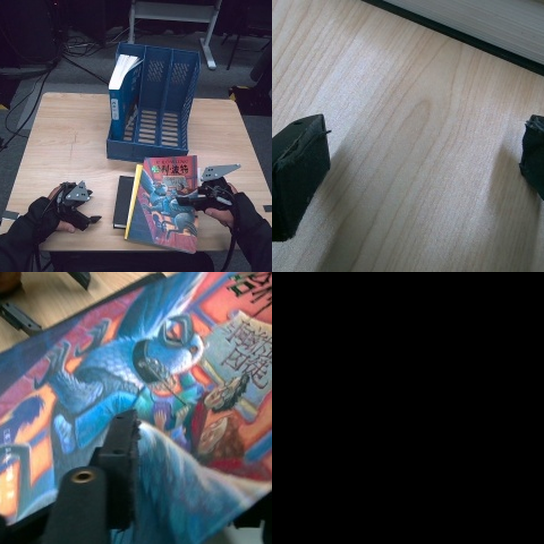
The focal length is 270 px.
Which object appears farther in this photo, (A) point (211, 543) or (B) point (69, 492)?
(A) point (211, 543)

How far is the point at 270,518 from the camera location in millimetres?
72

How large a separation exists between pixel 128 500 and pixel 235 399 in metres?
0.048

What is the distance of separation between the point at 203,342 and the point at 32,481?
0.349ft

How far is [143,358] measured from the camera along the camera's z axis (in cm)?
14.2

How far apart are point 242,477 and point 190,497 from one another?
17 mm

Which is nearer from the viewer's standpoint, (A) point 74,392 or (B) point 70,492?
(B) point 70,492

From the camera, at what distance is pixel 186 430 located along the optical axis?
93 mm

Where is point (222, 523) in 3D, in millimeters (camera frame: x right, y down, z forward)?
(24, 32, 71)

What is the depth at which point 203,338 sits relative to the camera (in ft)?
0.401

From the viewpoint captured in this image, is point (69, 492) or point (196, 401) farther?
point (196, 401)

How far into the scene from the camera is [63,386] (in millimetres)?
160

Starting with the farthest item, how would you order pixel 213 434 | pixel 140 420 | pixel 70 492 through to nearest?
1. pixel 140 420
2. pixel 213 434
3. pixel 70 492

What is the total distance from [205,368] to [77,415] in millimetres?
73

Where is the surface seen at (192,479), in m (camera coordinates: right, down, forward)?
(0.018, 0.022, 0.082)

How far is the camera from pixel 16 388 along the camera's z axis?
6.78 inches

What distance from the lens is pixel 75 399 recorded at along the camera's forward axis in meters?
0.153

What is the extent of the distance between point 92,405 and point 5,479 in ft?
0.190

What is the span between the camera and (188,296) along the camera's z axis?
15.1 cm

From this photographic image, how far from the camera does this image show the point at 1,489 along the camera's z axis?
5.42 inches

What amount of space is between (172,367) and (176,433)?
0.040 meters

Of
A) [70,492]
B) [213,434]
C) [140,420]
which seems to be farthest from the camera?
[140,420]

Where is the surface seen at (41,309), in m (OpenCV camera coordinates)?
(-0.113, -0.118, 0.328)
